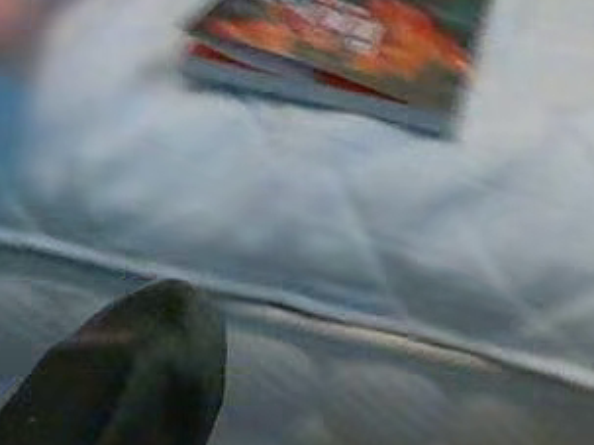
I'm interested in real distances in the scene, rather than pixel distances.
1. What is the distance between pixel (138, 322) and pixel (561, 263), measured point to point? Tell me briefly.
Around 30.5 cm, point to point.
2. Say the depth of pixel (593, 353). Tell me briefly.
35.4 cm, roughly.
3. Which object lies further away from the lens, pixel (295, 204) or pixel (138, 322)? Tell me briefly.
Looks like pixel (295, 204).
